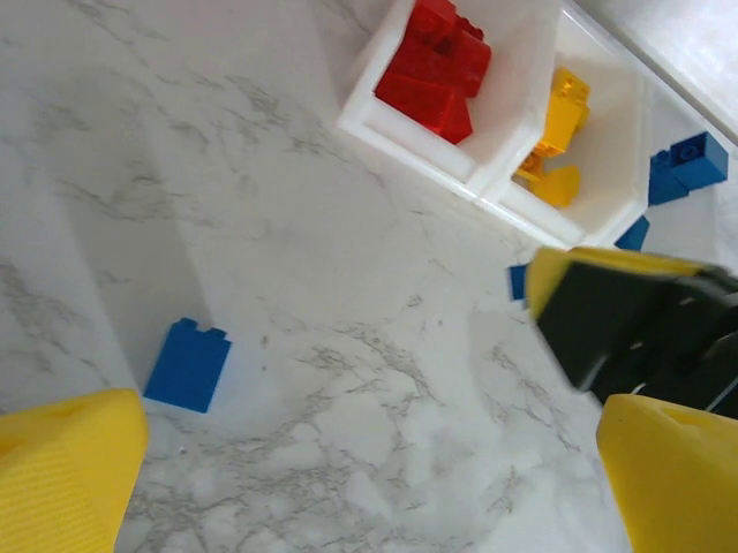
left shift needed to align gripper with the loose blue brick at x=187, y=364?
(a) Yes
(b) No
(a) Yes
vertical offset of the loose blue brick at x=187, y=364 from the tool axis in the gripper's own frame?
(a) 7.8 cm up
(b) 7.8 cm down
(b) 7.8 cm down
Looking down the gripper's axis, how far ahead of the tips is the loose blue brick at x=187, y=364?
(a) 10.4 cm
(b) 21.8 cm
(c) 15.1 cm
(a) 10.4 cm
